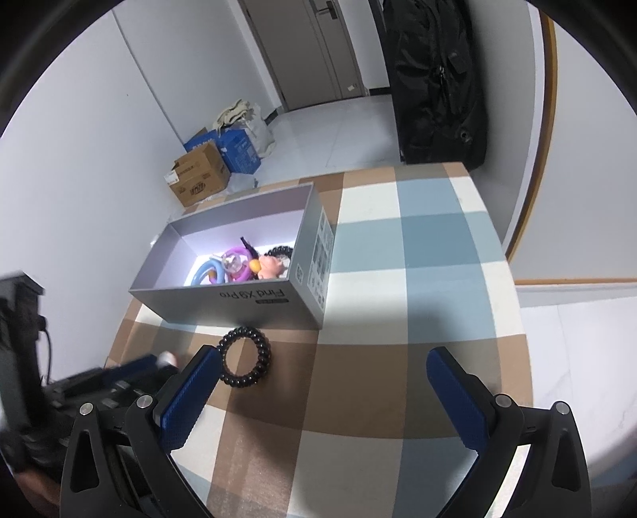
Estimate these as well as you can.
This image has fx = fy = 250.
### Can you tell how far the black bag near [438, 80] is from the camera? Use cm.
The range from the camera to the black bag near [438, 80] is 25.8 centimetres.

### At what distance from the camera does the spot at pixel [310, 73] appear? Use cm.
In camera coordinates, the spot at pixel [310, 73] has a depth of 174.1 centimetres.

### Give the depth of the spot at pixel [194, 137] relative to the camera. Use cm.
From the viewpoint of this photo, the spot at pixel [194, 137] is 114.0 centimetres away.

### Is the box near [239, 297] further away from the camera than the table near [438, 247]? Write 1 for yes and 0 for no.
0

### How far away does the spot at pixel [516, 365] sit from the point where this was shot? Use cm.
The photo places the spot at pixel [516, 365] at a depth of 11.5 centimetres.

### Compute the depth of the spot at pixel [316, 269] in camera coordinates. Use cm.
By my estimate, the spot at pixel [316, 269] is 17.5 centimetres from the camera.

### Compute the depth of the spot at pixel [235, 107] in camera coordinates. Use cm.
The spot at pixel [235, 107] has a depth from the camera of 111.9 centimetres.

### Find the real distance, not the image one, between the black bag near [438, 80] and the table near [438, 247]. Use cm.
The estimated distance from the table near [438, 247] to the black bag near [438, 80] is 30.0 centimetres.

